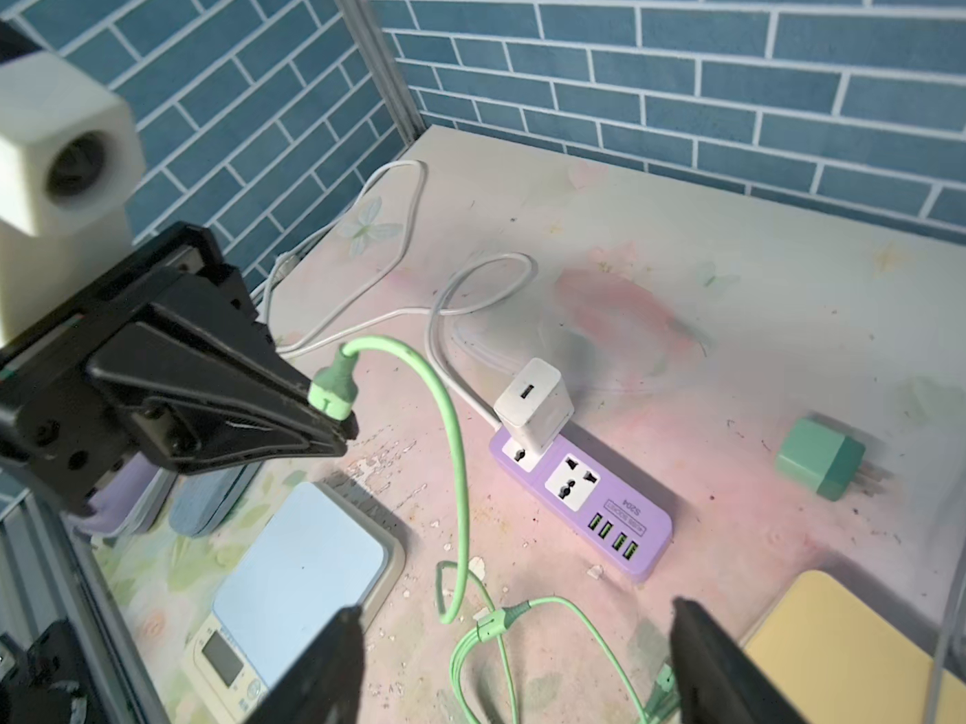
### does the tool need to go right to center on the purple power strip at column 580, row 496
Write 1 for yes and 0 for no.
1

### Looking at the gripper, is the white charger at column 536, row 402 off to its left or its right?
Right.

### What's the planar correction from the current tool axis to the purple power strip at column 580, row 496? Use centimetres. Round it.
Right 6 cm; down 17 cm.

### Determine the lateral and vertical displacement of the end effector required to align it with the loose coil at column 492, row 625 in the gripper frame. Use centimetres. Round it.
Left 1 cm; down 25 cm.

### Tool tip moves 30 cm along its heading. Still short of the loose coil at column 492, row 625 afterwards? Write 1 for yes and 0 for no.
0

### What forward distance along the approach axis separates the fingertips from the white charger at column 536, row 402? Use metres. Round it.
Around 0.24 m.

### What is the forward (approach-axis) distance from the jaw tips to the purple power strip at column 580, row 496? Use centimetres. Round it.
Around 22 cm.

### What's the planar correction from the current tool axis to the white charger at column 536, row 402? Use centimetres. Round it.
Right 2 cm; down 10 cm.

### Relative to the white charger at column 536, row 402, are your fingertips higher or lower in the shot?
Lower.

